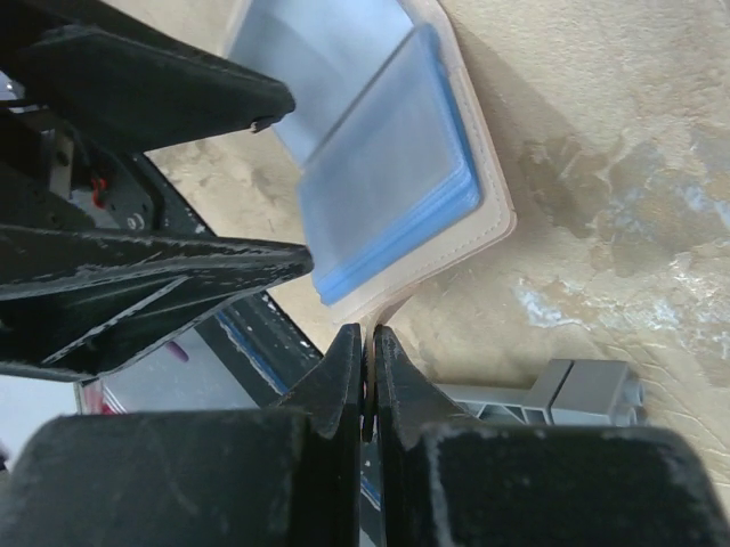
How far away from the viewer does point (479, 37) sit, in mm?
148
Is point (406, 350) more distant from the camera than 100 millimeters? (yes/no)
yes
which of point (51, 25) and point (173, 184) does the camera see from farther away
point (173, 184)
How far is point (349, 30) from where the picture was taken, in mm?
168
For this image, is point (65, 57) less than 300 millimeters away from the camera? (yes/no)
yes
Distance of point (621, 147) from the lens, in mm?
136
